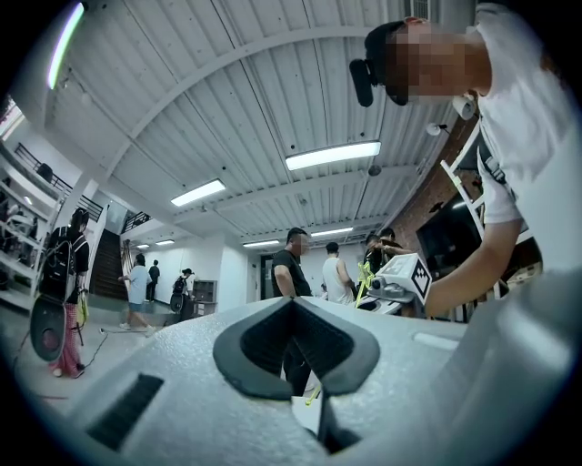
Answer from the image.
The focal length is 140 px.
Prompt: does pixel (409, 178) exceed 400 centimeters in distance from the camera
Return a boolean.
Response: False

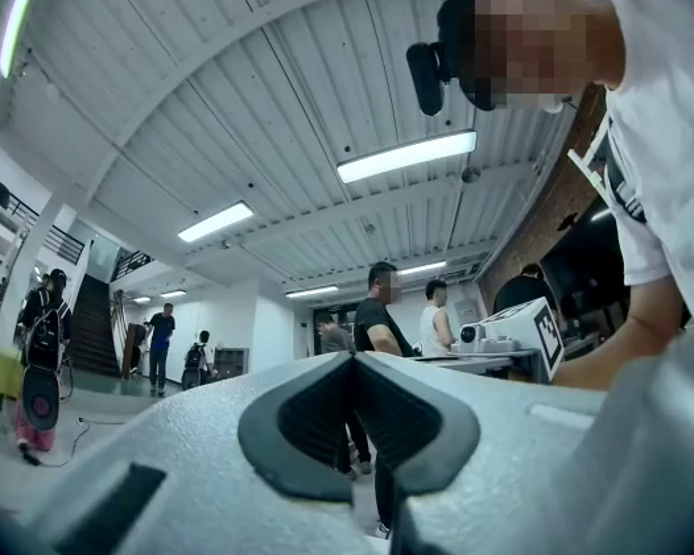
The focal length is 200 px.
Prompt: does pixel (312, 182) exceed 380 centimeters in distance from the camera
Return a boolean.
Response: False

